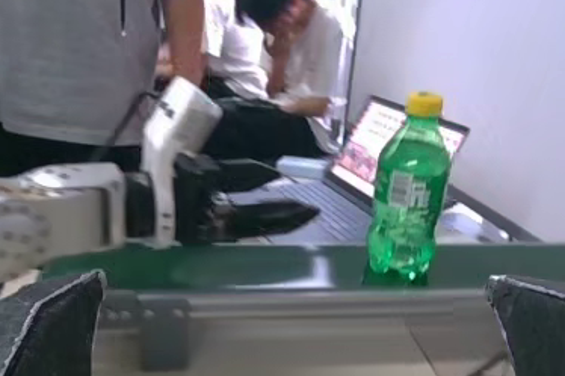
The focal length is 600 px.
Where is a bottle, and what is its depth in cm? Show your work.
Location: (416, 160)
Endpoints: (393, 273), (427, 94)
Size in pixels = √((427 − 393)² + (273 − 94)²) = 182 px
True size ≈ 16.1 cm
Distance from the camera = focal length × true size ÷ size in pixels = 600 × 16.1 ÷ 182 = 53.1 cm
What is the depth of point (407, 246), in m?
0.53
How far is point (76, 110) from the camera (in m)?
0.99
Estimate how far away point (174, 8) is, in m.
1.02
